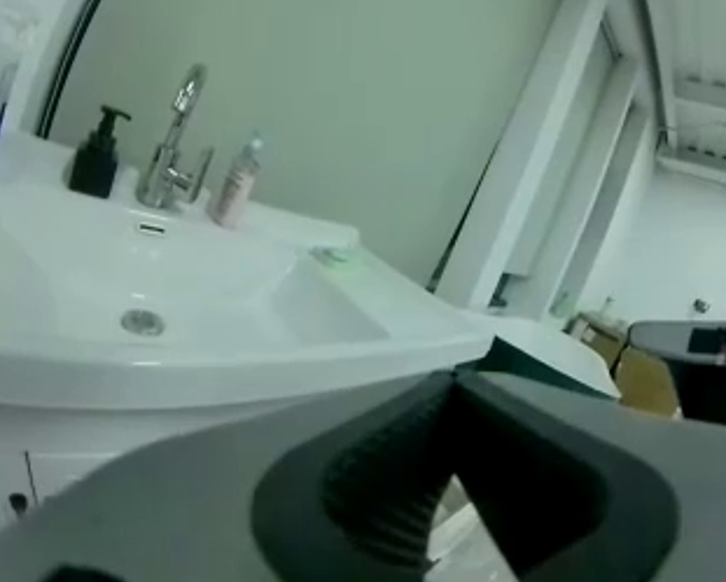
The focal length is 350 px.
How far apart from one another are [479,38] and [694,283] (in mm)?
3565

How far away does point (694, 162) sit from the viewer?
2.378 meters

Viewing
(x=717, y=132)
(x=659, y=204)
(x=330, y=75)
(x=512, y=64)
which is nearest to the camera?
(x=330, y=75)

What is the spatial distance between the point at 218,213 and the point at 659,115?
348.7 centimetres

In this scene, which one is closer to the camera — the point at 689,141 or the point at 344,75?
the point at 344,75

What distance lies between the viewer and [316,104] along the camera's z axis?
0.808 metres

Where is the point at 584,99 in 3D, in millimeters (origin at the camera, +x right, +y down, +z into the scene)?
(1265, -1084, 1556)

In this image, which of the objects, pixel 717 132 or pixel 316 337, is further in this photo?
pixel 717 132

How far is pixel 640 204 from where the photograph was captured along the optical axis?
290.9cm

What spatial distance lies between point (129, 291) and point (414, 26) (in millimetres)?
931

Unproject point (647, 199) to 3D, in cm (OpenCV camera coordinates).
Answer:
(301.9, -85.0, 288.1)

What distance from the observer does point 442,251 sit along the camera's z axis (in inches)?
57.21

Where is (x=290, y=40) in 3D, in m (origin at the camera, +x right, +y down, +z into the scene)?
(-0.193, -0.549, 0.682)

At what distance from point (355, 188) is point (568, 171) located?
61.48 inches

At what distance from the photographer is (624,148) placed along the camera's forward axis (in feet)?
7.017

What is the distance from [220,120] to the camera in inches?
28.06

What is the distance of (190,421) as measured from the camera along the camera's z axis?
36.9 cm

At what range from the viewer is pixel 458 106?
107.0 centimetres

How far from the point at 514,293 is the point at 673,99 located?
6.768 ft

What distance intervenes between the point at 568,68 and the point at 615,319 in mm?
2201

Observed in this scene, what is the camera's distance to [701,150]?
7.594 ft

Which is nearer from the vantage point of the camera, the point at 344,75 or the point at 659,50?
the point at 344,75

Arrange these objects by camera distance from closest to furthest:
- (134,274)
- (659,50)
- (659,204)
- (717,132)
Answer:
(134,274)
(659,50)
(717,132)
(659,204)
